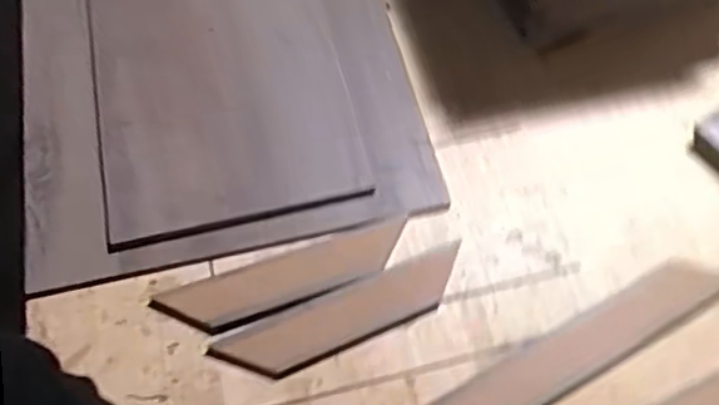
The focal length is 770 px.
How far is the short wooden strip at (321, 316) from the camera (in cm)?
63.5
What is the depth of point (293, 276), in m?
0.647
